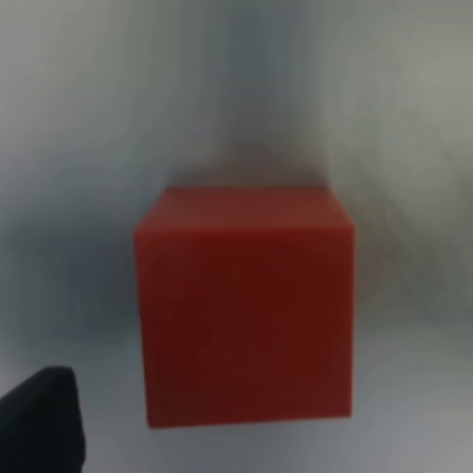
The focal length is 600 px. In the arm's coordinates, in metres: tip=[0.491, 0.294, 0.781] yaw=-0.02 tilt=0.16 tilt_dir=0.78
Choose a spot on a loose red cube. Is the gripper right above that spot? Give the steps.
Loose red cube: at (243, 305)
Going straight down, the gripper lands at: (313, 385)
Gap right in the picture: about -0.014 m
Gap up in the picture: about 0.020 m
Picture right, in the arm's axes = (cos(yaw), sin(yaw)) = (cos(-0.02), sin(-0.02)) = (1.000, -0.020)
Picture up, in the arm's axes = (-sin(yaw), cos(yaw)) = (0.020, 1.000)
Move = gap right * picture right + gap up * picture up = -0.014 * (1.000, -0.020) + 0.020 * (0.020, 1.000) = (-0.014, 0.020) m
Target = tip + move = (0.491, 0.294) + (-0.014, 0.020) = (0.477, 0.314) m
Length of the move = sqrt((-0.014)^2 + 0.020^2) = 0.024 m
Lined up (within 0.02 m)? 0.024 >= 0.02, so no
